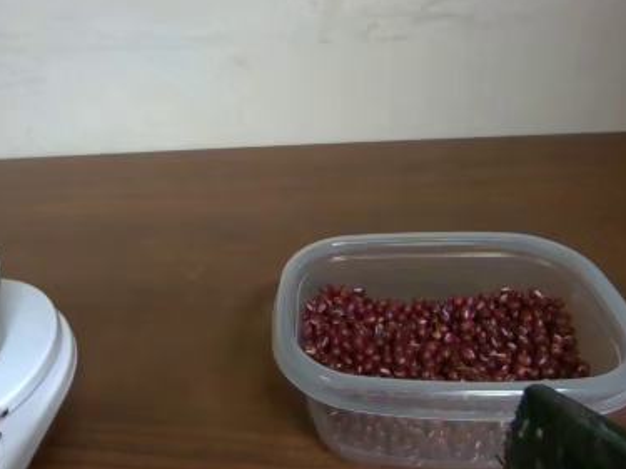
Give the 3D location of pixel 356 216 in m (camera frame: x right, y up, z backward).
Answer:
(0.037, 0.016, -0.484)

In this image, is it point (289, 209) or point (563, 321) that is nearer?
point (563, 321)

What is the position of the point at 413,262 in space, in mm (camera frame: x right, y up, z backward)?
(56, -16, -317)

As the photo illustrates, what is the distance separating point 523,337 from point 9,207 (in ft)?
1.575

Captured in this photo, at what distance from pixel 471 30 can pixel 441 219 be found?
217mm

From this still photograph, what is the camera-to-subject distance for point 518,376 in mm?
273

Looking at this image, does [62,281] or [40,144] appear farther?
[40,144]

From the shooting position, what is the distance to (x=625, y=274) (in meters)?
0.405

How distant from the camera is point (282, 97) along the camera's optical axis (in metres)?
0.593

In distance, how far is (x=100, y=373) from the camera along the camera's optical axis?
13.06 inches

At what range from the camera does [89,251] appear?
0.449 metres

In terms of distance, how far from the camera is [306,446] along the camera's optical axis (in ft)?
0.944

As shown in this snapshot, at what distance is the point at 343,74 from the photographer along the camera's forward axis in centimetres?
58.0

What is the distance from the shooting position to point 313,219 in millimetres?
481

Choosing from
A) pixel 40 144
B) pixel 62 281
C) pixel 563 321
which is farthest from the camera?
pixel 40 144

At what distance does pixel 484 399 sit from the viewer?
22.3 centimetres

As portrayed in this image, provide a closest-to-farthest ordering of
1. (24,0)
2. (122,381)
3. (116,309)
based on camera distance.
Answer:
1. (122,381)
2. (116,309)
3. (24,0)

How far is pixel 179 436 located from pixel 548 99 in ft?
1.676

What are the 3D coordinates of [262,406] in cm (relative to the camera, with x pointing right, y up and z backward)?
(-2.9, -9.7, -31.0)

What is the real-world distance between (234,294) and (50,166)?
1.138ft

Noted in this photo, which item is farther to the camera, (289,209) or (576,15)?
(576,15)

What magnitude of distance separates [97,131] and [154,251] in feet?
0.802

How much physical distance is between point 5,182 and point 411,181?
438 mm
